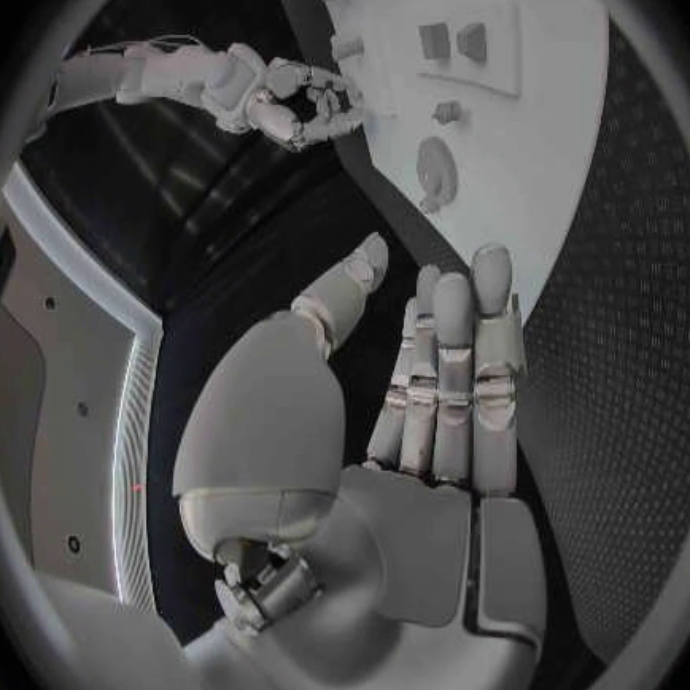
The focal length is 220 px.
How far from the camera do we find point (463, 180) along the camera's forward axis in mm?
168

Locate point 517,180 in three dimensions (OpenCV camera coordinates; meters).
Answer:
(0.119, -0.092, 0.105)

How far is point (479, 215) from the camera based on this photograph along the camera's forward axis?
0.562 ft

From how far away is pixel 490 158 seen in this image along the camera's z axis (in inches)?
4.73

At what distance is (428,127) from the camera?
0.17 meters

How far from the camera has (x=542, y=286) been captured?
123 millimetres

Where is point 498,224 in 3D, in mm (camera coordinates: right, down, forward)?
(133, -84, 150)

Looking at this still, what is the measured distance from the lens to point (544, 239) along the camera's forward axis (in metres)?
0.10

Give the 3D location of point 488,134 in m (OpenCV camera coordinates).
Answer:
(0.104, -0.124, 0.109)

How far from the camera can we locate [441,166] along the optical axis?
17.0cm

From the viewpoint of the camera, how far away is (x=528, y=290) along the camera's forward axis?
0.14 meters

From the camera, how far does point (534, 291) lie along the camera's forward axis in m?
0.14
